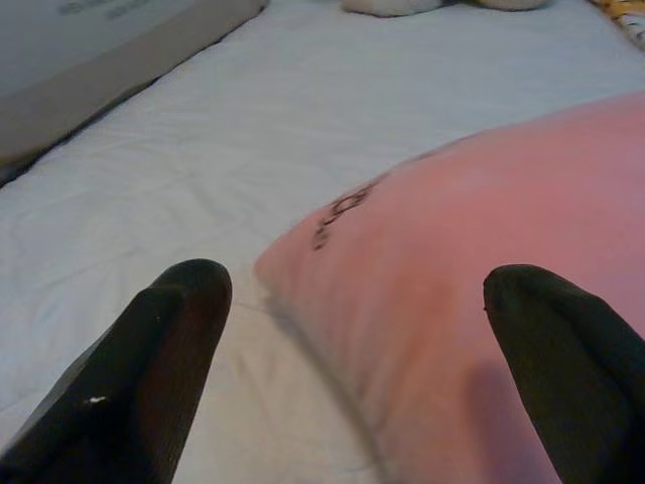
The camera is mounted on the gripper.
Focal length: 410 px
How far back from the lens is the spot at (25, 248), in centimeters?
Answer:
About 38.7 cm.
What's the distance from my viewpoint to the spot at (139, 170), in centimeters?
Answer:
About 48.1 cm.
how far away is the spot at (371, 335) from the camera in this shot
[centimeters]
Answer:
Its depth is about 18.6 cm.
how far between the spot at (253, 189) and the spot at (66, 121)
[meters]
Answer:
Somewhere around 0.303 m.
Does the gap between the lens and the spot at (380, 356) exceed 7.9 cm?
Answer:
Yes.
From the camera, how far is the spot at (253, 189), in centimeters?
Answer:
Its depth is about 44.3 cm.
